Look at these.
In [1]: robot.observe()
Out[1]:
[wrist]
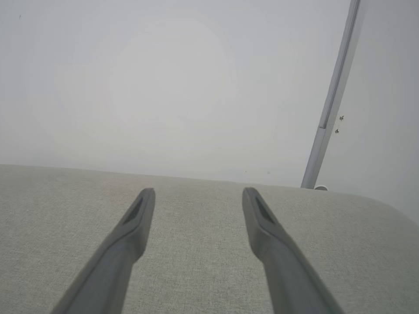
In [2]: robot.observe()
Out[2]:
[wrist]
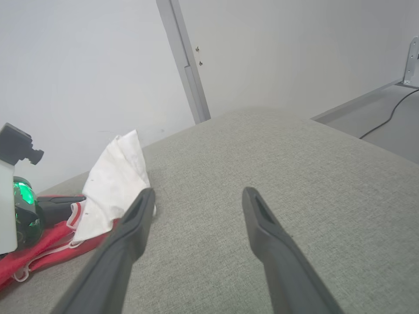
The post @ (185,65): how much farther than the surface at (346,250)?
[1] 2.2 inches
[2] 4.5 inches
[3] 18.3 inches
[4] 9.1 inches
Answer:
[3]
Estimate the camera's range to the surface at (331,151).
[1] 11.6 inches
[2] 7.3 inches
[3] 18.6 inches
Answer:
[1]
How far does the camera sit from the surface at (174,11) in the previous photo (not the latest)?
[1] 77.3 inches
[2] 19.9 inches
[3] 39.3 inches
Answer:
[2]
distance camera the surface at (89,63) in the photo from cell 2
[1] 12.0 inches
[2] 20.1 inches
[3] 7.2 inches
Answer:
[2]
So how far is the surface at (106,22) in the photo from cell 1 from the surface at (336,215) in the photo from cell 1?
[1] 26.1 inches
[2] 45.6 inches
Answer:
[1]
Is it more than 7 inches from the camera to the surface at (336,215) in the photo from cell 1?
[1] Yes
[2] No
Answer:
[1]
